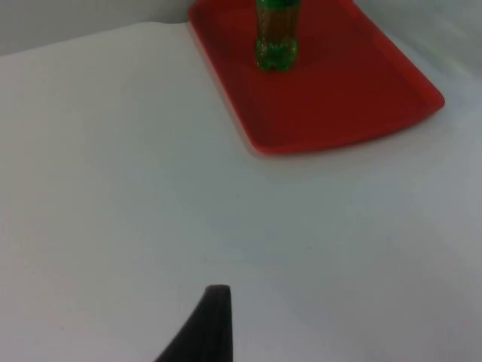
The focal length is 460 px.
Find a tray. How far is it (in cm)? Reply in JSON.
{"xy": [339, 97], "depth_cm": 60.6}
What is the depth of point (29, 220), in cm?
48.3
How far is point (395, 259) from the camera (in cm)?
45.3
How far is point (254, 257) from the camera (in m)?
0.454
